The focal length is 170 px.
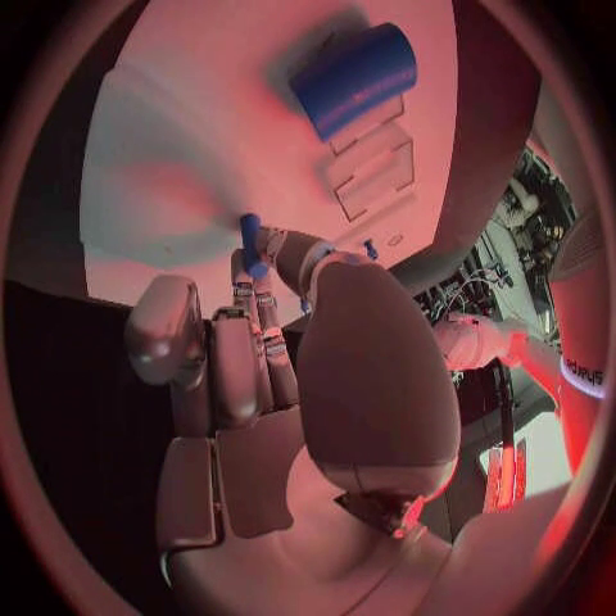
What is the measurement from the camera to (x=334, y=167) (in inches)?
4.43

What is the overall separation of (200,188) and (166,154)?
0.031 m

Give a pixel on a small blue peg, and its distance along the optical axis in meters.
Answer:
[250,239], 0.116 meters

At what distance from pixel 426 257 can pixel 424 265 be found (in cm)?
4.2

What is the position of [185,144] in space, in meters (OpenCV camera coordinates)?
(-0.069, -0.077, 0.070)

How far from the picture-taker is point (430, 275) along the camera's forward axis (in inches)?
17.15

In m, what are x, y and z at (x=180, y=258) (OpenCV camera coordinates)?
(-0.116, -0.038, 0.138)

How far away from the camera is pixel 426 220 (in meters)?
0.196

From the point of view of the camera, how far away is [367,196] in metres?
0.126

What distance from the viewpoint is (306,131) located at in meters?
0.089

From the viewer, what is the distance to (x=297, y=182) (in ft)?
0.394

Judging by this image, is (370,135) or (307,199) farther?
(307,199)

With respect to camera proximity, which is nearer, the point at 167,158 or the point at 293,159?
the point at 167,158

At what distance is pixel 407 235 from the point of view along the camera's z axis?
0.706 ft

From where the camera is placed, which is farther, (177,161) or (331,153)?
(331,153)

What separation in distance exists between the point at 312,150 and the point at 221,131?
0.061 m

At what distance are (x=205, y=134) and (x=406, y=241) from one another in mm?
266

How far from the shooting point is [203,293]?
197mm
